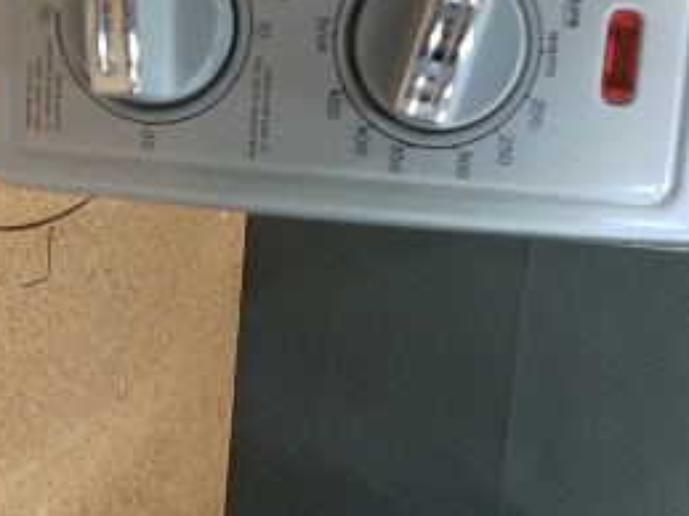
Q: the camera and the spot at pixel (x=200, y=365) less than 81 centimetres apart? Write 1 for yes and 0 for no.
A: 1
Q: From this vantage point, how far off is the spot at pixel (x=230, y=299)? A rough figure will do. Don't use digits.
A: Fifty-five centimetres
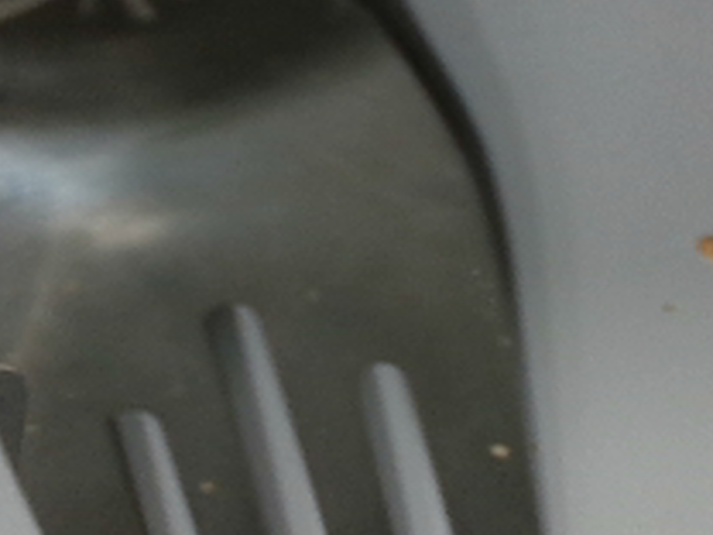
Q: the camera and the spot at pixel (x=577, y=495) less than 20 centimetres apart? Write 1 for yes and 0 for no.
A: 1
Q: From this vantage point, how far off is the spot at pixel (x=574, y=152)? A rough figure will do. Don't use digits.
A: Eight centimetres
